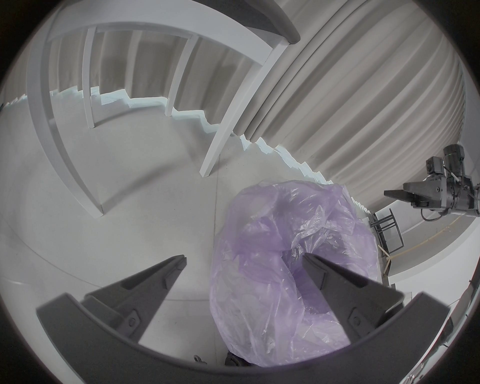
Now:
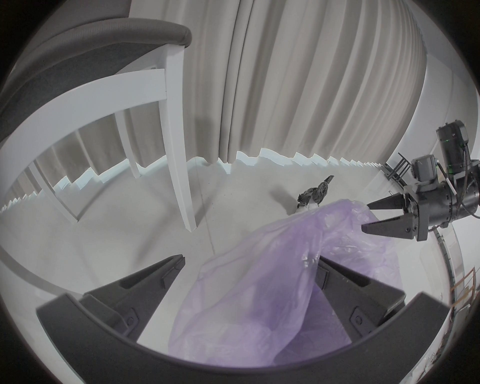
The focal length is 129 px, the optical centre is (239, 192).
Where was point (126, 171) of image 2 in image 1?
[157, 106]
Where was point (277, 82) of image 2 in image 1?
[318, 97]
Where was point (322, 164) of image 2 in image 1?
[321, 183]
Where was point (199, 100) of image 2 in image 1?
hidden
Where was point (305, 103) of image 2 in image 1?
[331, 125]
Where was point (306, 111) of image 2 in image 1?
[328, 131]
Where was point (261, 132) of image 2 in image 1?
[287, 130]
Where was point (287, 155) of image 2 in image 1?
[297, 159]
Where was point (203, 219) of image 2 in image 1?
[215, 173]
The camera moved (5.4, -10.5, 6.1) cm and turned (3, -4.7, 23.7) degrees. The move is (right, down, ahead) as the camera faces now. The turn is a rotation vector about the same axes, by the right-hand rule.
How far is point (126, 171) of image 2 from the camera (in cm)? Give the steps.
In image 1: (157, 106)
Lens distortion: too large to triangulate
Depth ≈ 50.3 cm
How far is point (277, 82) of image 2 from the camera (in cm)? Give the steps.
In image 1: (318, 97)
Lens distortion: too large to triangulate
Depth ≈ 42.9 cm
